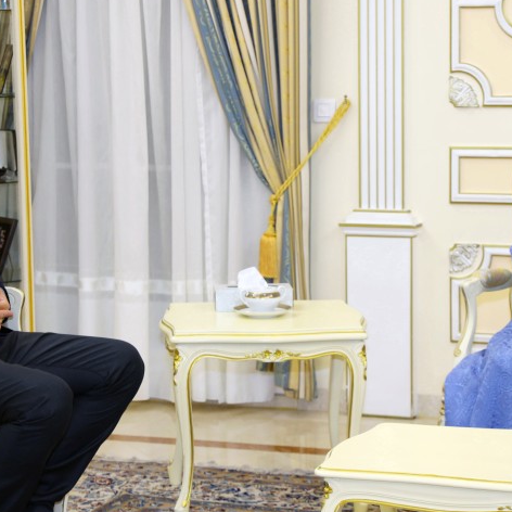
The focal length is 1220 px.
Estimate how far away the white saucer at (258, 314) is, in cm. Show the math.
Edges: (234, 311), (287, 313)
Physical span: about 16.5 cm
Apparent span = sqrt((287 - 234)^2 + (313 - 311)^2) = 53 px
Depth = focal length * physical span / apparent span = 1220 * 16.5 / 53 = 379.8 cm
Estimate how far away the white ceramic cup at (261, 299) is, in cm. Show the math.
Edges: (242, 303), (281, 296)
Physical span: about 12.2 cm
Apparent span = sqrt((281 - 242)^2 + (303 - 296)^2) = 40 px
Depth = focal length * physical span / apparent span = 1220 * 12.2 / 40 = 372.1 cm
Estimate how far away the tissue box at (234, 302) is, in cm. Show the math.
Edges: (214, 298), (293, 296)
Physical span: about 25.6 cm
Apparent span = sqrt((293 - 214)^2 + (298 - 296)^2) = 79 px
Depth = focal length * physical span / apparent span = 1220 * 25.6 / 79 = 395.3 cm
